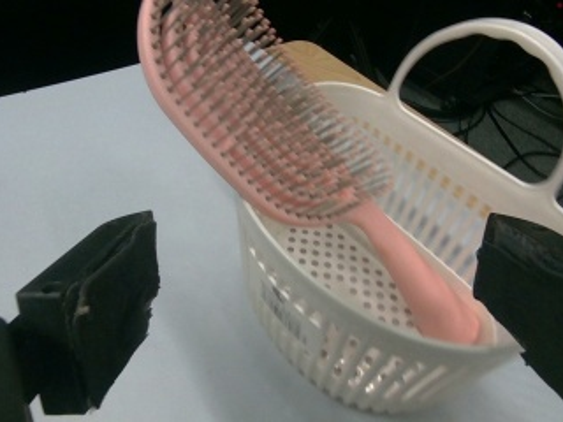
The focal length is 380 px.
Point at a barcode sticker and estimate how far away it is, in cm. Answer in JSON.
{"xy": [299, 326], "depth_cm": 16.0}
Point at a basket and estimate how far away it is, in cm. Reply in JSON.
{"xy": [328, 305], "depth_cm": 13.1}
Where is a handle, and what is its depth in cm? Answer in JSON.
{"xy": [507, 30], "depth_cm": 14.9}
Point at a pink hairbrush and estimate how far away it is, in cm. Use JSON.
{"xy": [299, 162], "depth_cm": 16.3}
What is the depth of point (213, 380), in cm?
20.2
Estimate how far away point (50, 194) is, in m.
0.279
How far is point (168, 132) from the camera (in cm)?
33.3
